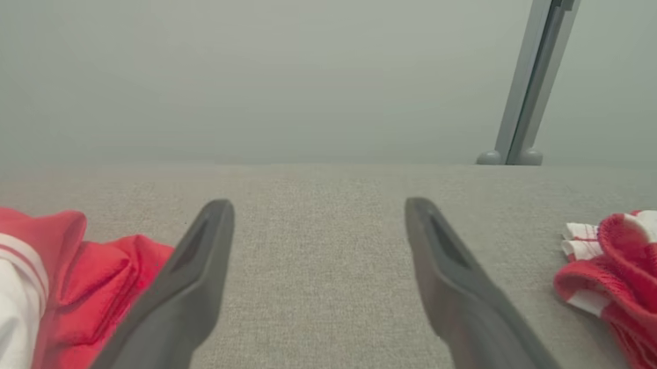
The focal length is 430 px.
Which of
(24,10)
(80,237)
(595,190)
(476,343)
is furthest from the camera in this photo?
(24,10)

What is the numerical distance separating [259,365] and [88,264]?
11.6 centimetres

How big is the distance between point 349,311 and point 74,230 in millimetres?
170

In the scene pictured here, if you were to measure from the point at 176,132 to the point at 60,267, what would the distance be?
1.578 feet

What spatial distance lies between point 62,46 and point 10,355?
0.570m

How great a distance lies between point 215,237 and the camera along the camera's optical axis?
0.285ft

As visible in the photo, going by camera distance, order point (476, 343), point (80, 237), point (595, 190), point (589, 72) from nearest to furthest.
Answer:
1. point (476, 343)
2. point (80, 237)
3. point (595, 190)
4. point (589, 72)

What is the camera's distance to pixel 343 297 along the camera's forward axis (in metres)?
0.259

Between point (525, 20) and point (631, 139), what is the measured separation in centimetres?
31.1

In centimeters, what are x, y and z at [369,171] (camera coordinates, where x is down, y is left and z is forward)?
(-1.2, -4.0, 41.4)

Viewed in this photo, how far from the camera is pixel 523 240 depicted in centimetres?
31.2

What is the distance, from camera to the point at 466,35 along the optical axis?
63.5 centimetres

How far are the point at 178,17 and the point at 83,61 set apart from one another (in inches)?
6.27

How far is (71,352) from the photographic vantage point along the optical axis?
8.49 inches

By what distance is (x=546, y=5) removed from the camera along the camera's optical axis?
0.621 metres

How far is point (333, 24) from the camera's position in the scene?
0.615m

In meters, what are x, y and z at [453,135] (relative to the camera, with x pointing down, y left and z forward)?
(-0.081, -0.209, 0.722)

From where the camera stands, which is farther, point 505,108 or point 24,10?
point 505,108

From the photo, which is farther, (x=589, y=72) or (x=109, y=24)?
(x=589, y=72)

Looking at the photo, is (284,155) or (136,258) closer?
(136,258)

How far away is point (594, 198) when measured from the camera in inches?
14.72

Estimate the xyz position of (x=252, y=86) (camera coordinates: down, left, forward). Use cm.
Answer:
(-14.9, 11.5, 65.5)

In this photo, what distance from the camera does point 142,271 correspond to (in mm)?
257
